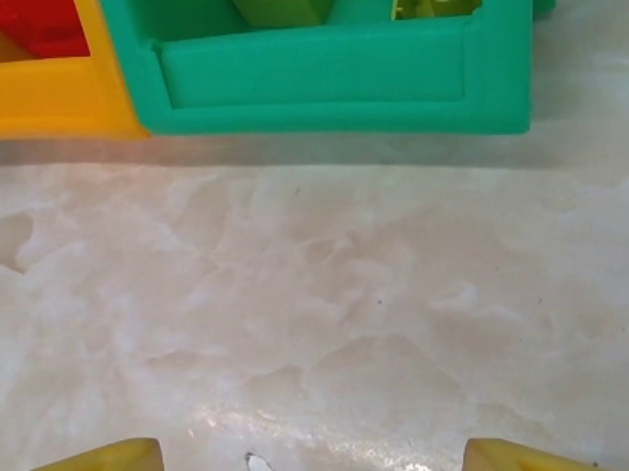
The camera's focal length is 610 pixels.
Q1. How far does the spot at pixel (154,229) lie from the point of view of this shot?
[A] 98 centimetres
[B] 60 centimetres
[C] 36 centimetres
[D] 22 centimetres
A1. D

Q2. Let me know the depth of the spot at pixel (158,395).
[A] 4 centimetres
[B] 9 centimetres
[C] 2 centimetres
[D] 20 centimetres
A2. D

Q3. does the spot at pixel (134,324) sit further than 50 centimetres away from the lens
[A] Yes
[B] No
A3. B

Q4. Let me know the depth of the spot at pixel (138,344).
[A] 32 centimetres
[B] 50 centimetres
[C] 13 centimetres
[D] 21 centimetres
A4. D

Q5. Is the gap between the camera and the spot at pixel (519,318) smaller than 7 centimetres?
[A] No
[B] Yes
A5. A

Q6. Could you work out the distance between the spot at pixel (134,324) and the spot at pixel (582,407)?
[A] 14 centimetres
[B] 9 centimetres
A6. A

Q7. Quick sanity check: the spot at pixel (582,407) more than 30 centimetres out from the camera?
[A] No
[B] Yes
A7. A

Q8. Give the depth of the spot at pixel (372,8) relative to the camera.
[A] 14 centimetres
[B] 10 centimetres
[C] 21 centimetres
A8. C

